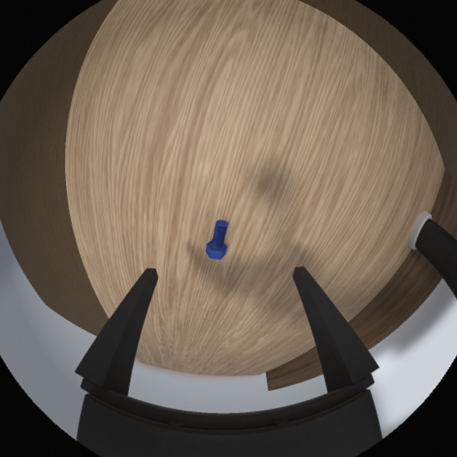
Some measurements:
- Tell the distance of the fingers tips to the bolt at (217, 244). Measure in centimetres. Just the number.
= 5.3
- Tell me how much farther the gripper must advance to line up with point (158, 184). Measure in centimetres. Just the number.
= 6.4
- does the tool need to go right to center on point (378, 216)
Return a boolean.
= True
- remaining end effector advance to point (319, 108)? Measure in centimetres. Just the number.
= 6.4
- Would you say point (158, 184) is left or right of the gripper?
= left
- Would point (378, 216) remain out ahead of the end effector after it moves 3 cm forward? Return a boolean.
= True
